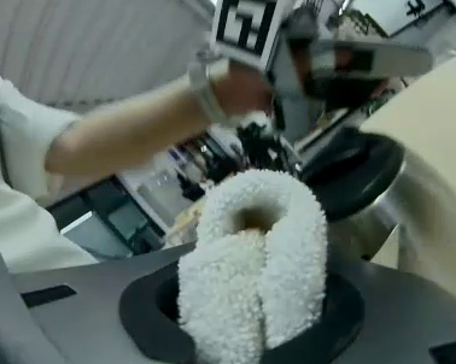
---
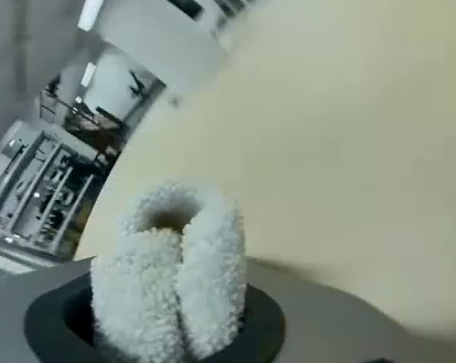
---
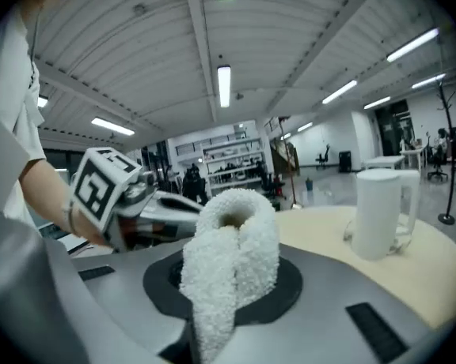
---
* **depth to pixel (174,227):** 12.8 centimetres
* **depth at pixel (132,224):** 11.0 centimetres
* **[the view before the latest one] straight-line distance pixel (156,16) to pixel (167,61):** 8.4 centimetres
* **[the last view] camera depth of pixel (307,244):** 37.5 centimetres
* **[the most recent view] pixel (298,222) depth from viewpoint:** 54.0 centimetres
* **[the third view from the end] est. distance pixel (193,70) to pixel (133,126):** 9.9 centimetres
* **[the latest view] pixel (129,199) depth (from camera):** 11.4 centimetres
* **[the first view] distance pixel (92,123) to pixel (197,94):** 14.7 centimetres
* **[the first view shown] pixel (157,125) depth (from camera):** 20.4 centimetres
